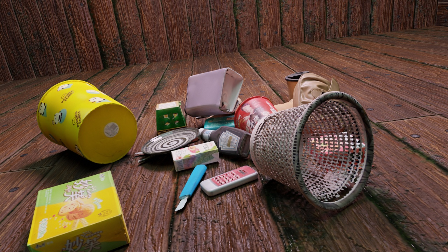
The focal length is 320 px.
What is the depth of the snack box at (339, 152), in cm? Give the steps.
Edge pixels: (304, 147), (365, 152)
Real size ≈ 15.2 cm
Size in the image = √((365 - 304)² + (152 - 147)²) = 61 px
Depth = focal length × real size / size in the image = 320 × 15.2 / 61 = 79.7 cm
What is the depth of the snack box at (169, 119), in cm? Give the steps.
Edge pixels: (166, 102), (170, 130)
Real size ≈ 9.8 cm
Size in the image = √((170 - 166)² + (130 - 102)²) = 28 px
Depth = focal length × real size / size in the image = 320 × 9.8 / 28 = 112.0 cm
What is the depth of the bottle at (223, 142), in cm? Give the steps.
Edge pixels: (197, 135), (249, 145)
Real size ≈ 15.0 cm
Size in the image = √((249 - 197)² + (145 - 135)²) = 53 px
Depth = focal length × real size / size in the image = 320 × 15.0 / 53 = 90.6 cm
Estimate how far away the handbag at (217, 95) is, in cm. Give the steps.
Edge pixels: (186, 90), (240, 90)
Real size ≈ 17.9 cm
Size in the image = 240 - 186 = 54 px
Depth = focal length × real size / size in the image = 320 × 17.9 / 54 = 106.1 cm
